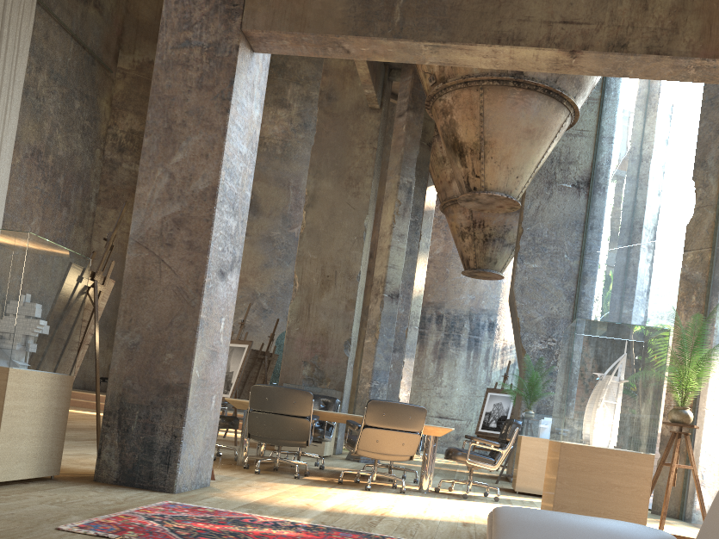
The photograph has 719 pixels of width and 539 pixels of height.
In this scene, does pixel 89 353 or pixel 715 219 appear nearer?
pixel 715 219

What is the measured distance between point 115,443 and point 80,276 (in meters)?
50.6

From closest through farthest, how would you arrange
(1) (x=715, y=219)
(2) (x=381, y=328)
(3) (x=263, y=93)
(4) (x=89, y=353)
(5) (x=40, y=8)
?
(3) (x=263, y=93)
(1) (x=715, y=219)
(2) (x=381, y=328)
(5) (x=40, y=8)
(4) (x=89, y=353)

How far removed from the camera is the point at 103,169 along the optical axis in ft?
68.8

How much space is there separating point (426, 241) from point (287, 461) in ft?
31.4

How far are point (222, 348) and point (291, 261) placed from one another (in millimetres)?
14092

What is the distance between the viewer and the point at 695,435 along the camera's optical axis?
68.9 feet

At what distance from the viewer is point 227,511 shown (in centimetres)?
458

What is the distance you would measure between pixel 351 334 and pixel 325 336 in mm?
424

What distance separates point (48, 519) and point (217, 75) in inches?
132

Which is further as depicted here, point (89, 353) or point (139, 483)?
point (89, 353)

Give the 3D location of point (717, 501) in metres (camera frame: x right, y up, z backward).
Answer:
(1.03, -0.66, -2.08)

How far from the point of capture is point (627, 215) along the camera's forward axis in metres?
45.6

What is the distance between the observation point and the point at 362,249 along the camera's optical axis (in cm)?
1249

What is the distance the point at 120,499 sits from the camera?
4.56 m

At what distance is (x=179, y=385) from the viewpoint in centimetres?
527

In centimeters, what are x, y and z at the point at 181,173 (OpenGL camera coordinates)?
(-127, 67, -558)

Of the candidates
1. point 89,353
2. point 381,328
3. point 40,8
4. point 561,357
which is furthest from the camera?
point 561,357

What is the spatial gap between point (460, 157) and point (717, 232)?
13.9 metres

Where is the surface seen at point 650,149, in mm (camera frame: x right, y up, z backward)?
(10378, 4214, -27881)

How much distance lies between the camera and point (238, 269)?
6.09 m

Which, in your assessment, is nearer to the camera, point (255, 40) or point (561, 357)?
point (255, 40)

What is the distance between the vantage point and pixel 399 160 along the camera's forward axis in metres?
11.8
